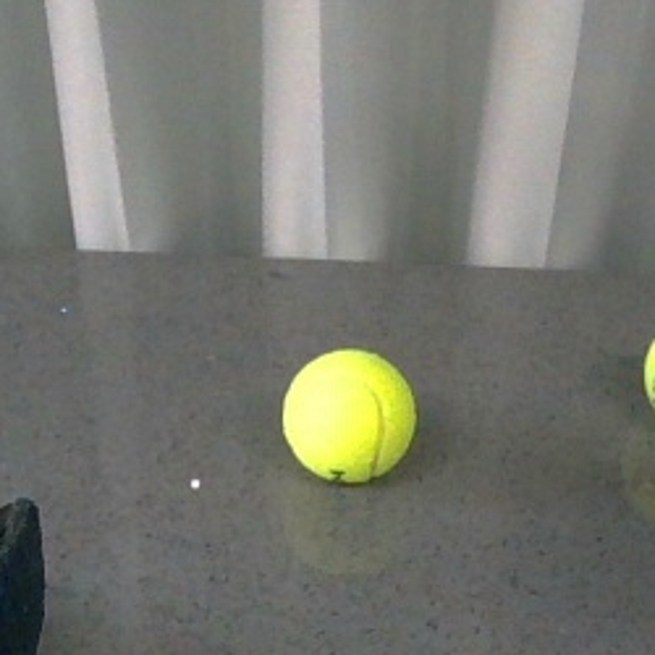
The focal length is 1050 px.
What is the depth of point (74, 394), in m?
0.595
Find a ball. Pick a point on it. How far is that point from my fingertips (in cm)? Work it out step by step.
Where the fingertips would meet: pixel (457, 546), depth ≈ 10.2 cm
Ball: pixel (352, 417), depth ≈ 50.8 cm
Forward = object depth − fingertip depth = 50.8 − 10.2 = 40.6 cm
Right of the fingertips ≈ -1.5 cm
Down from the fingertips ≈ 2.3 cm
Total distance = √(forward² + right² + down²) = √(40.6² + (-1.5)² + 2.3²) = 40.7 cm
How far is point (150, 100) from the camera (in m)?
0.698
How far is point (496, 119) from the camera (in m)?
0.699
